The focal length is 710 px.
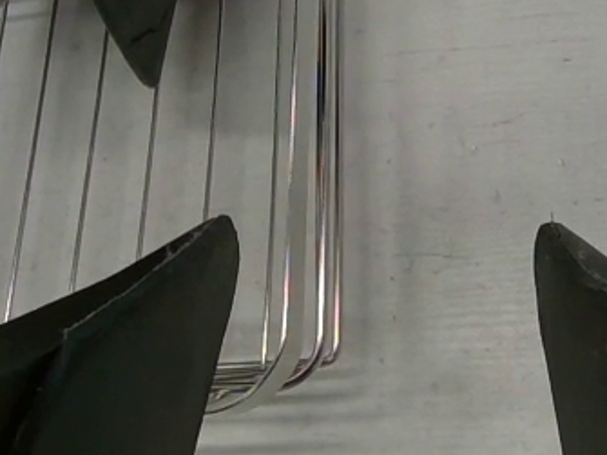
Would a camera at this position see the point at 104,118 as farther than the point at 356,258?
Yes

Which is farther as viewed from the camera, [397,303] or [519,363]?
[397,303]

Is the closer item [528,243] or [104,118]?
[528,243]

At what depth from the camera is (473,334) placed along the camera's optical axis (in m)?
0.280

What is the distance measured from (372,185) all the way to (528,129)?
0.235ft

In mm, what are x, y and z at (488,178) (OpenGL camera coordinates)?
(78, 21, -293)

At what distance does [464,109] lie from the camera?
11.96 inches

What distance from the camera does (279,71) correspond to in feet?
1.117

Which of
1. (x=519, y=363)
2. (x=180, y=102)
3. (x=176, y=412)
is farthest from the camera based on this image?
(x=180, y=102)

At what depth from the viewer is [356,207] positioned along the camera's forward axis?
1.019 ft

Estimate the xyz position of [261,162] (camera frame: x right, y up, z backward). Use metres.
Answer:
(-0.018, 0.030, -0.332)

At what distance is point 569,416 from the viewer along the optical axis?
0.119 m

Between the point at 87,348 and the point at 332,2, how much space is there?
0.283 m

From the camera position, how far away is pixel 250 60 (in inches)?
13.68

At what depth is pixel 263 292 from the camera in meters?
0.316

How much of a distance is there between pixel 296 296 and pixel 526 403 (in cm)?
10.4

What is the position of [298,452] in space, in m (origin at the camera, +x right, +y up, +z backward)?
(-0.001, -0.088, -0.293)

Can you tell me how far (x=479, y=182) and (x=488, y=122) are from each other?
2.7 cm

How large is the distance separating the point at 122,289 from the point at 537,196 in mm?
214

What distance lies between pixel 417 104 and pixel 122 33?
0.126 meters

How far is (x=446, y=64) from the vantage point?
31.2cm

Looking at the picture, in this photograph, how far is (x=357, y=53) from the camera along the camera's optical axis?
329 mm

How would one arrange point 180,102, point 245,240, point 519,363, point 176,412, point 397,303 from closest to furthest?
point 176,412
point 519,363
point 397,303
point 245,240
point 180,102
